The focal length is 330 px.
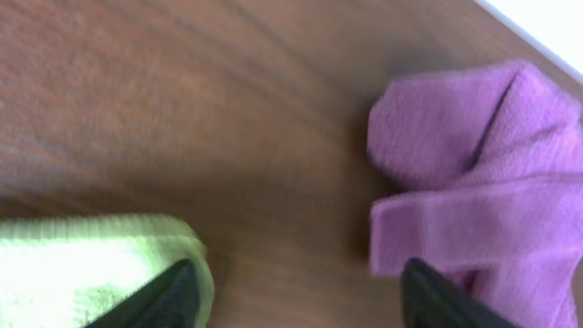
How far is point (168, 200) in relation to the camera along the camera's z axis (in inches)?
5.93

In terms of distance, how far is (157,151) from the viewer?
0.499 feet

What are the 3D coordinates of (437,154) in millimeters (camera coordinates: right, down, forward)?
(80, -5, 181)

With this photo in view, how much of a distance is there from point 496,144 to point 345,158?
0.280 feet

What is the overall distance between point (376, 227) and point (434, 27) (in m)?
0.14

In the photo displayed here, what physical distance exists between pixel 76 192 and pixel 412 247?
15.5 cm

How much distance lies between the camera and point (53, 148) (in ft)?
0.46

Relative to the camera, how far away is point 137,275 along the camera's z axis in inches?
5.39

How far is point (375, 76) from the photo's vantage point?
20.0 centimetres

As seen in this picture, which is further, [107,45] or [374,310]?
[374,310]

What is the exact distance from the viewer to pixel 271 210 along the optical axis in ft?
0.54

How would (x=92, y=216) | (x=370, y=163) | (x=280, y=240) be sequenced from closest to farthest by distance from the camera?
(x=92, y=216) → (x=280, y=240) → (x=370, y=163)

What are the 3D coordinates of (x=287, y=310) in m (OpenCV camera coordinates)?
(-0.002, 0.071, 0.161)

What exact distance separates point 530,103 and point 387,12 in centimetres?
9.9

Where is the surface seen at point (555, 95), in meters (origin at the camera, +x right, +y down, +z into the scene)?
(0.148, -0.038, 0.184)

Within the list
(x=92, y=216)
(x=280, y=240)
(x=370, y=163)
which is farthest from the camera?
(x=370, y=163)

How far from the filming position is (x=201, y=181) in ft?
0.51

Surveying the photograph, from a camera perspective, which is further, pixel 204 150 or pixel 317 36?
pixel 317 36

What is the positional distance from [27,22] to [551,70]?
0.34 meters

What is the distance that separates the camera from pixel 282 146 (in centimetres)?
17.3

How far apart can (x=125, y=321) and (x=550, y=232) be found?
0.648 ft

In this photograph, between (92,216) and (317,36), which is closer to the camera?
(92,216)

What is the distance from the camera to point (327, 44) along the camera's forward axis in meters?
0.19
